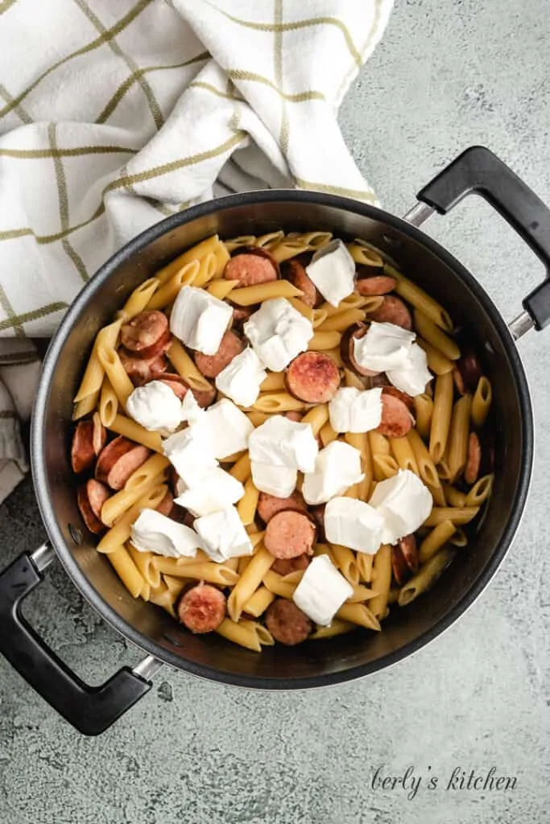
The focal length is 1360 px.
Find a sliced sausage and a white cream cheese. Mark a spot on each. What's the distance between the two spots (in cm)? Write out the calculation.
Sliced sausage: at (184, 388), depth ≈ 76.5 cm
White cream cheese: at (402, 504), depth ≈ 74.9 cm
Difference in the image plane ≈ 13.6 cm
Depth difference = 76.5 − 74.9 = 1.6 cm
Distance = √(difference in the image plane² + depth difference²) = √(13.6² + 1.6²) = 13.7 cm
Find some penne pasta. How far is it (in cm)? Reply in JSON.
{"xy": [441, 416], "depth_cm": 76.8}
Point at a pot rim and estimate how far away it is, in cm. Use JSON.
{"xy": [43, 403], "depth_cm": 71.6}
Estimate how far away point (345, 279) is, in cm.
76.6
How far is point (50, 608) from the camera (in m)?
0.840
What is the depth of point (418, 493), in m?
0.753
